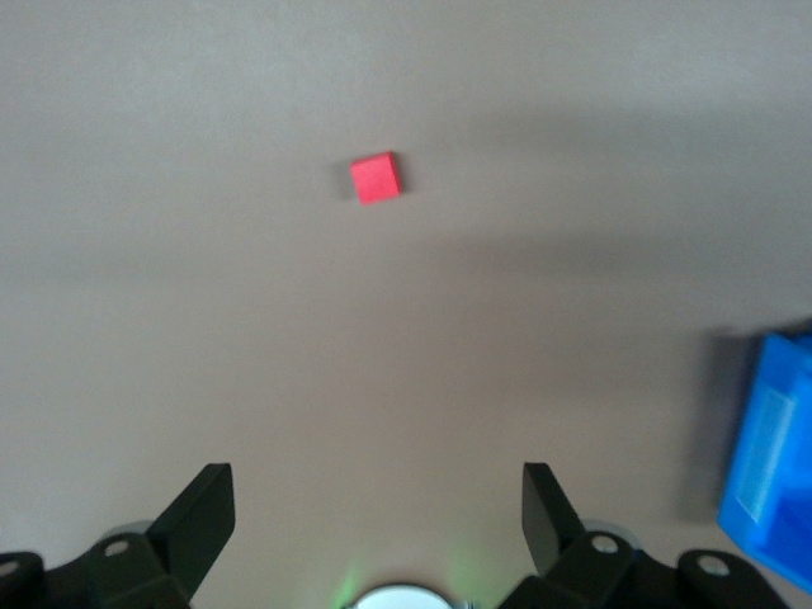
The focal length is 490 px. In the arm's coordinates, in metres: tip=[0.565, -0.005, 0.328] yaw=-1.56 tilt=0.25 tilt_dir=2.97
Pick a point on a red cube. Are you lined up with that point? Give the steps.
Red cube: pixel (377, 176)
Where the gripper would land: (415, 259)
Offset right in the image ≈ -0.029 m
Offset up in the image ≈ 0.082 m
Image right, in the arm's axes = (cos(yaw), sin(yaw)) = (cos(-1.56), sin(-1.56)) = (0.011, -1.000)
Image up, in the arm's axes = (-sin(yaw), cos(yaw)) = (1.000, 0.011)
Move = offset right · image right + offset up · image up = -0.029 · (0.011, -1.000) + 0.082 · (1.000, 0.011) = (0.082, 0.030) m
Goal = tip + move = (0.565, -0.005) + (0.082, 0.030) = (0.647, 0.025) m
Distance to move = √(0.082² + 0.030²) = 0.087 m
Lined up (within 0.02 m)? 0.087 ≥ 0.02, so no
